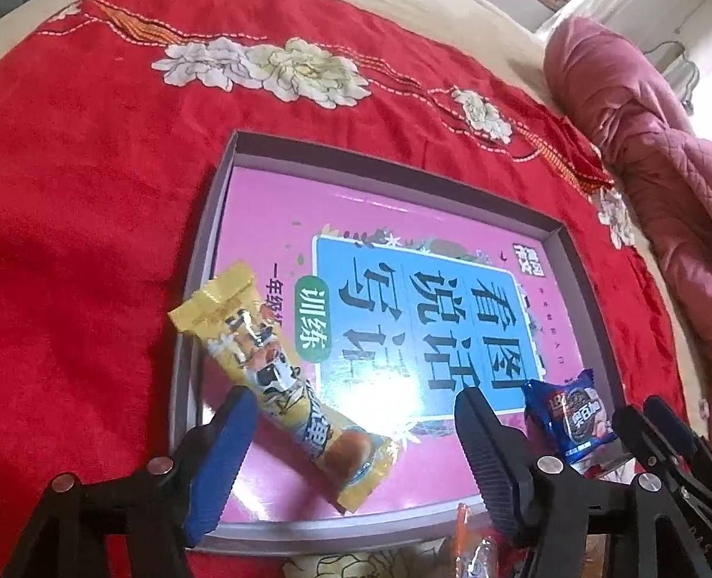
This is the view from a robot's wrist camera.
Prompt: Between the spot at pixel column 491, row 4 and the spot at pixel column 512, row 72, how far is it in centimetres? Round it.
Response: approx 95 cm

Prompt: Judging by depth only, is the spot at pixel column 340, row 86 nearer to the viewer than the spot at pixel column 361, row 311?
Response: No.

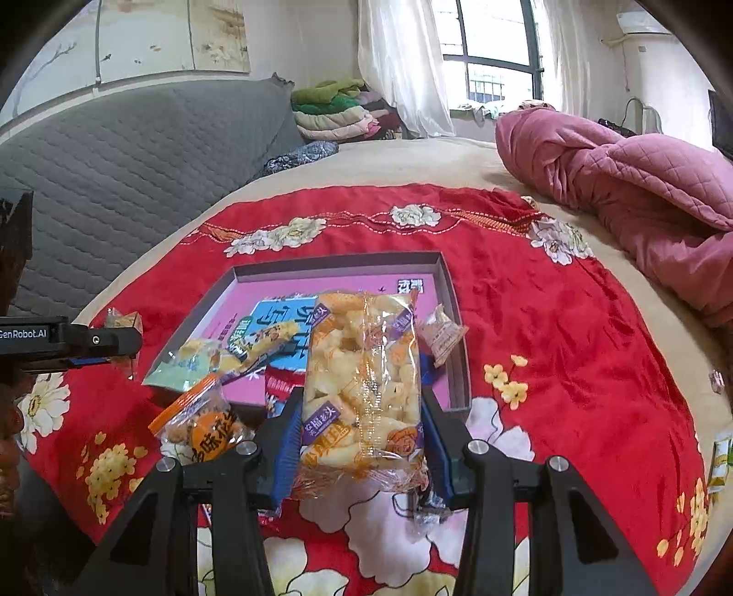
Prompt: Between the spot at pixel column 281, row 462 and the spot at pixel column 480, row 136, how far is it in centimetres? Round it.
Response: approx 304 cm

Prompt: Judging by depth only, is the spot at pixel column 483, row 104 nearer to the viewer than the spot at pixel column 176, row 194?
Response: No.

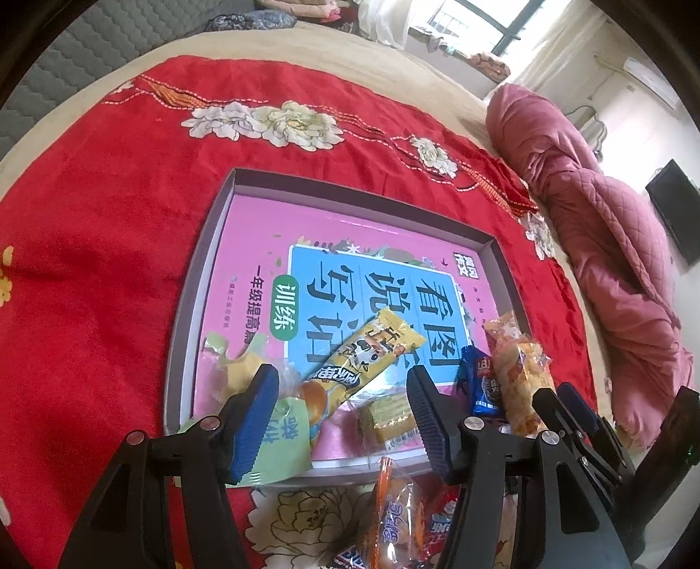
Prompt: Between the spot at pixel column 549, row 389 and the spot at pixel column 271, row 108, how far is it in centimetres? Round it.
Response: approx 44 cm

Prompt: Judging by depth only, is the spot at pixel column 341, row 86 nearer to the viewer than the spot at pixel column 388, row 146?
Response: No.

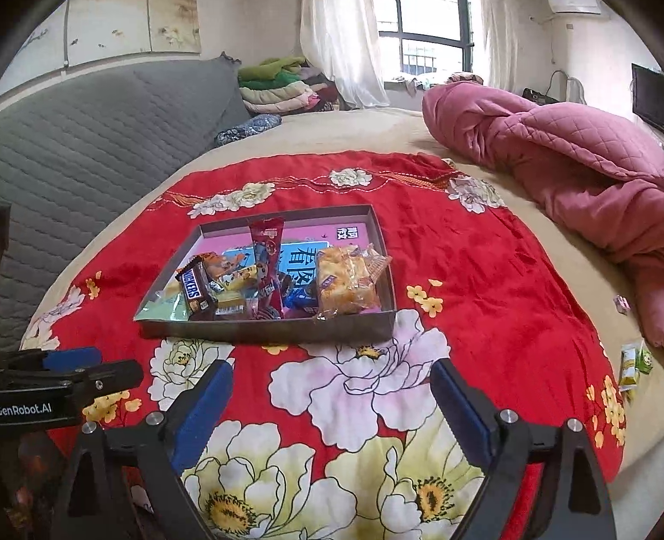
Prompt: Between the spot at pixel column 112, row 286 and the spot at pixel column 275, row 480, how far is it in centimetres? Round it.
Response: approx 43 cm

Prompt: Judging by depth only, is the spot at pixel column 534, row 231 nearer to the viewer than the spot at pixel column 413, row 110?
Response: Yes.

